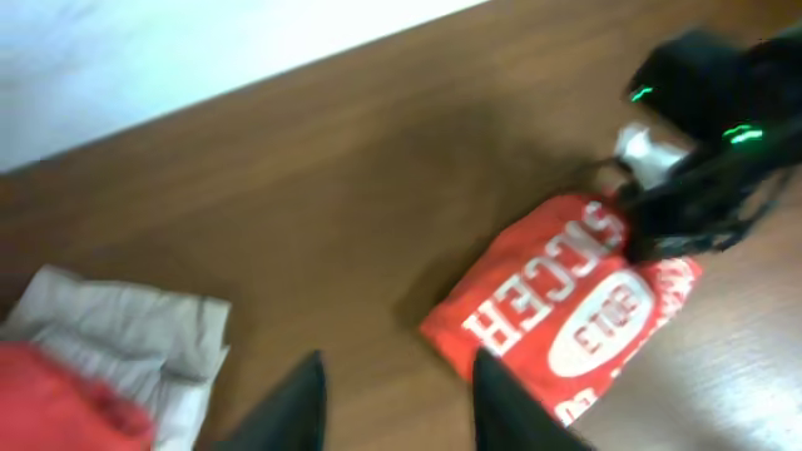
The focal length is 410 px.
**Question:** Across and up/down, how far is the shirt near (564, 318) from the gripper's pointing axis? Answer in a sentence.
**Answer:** In the gripper's own frame, pointing the fingers straight at the shirt near (564, 318) calls for a shift of 16.2 cm right and 19.0 cm down.

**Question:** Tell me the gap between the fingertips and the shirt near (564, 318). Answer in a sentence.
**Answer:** Measured at the fingertips, my distance to the shirt near (564, 318) is 35.6 cm.

